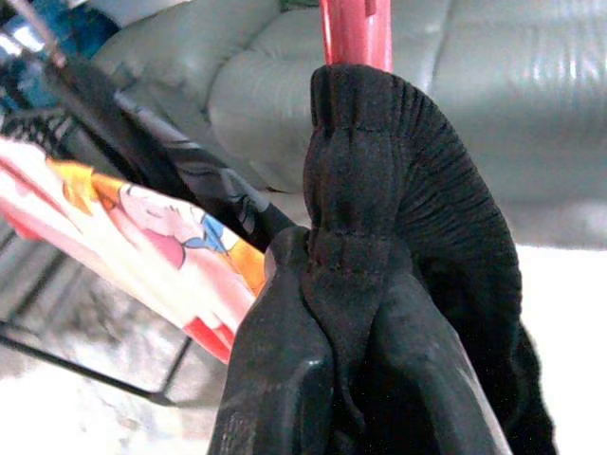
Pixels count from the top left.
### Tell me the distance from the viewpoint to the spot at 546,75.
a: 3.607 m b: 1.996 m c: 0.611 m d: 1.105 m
c

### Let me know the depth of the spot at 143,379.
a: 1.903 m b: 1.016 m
b

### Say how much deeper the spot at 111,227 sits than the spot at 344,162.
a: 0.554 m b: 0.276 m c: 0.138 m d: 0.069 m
b

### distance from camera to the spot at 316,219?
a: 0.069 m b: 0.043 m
a

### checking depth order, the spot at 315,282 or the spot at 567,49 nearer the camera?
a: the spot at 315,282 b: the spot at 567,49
a

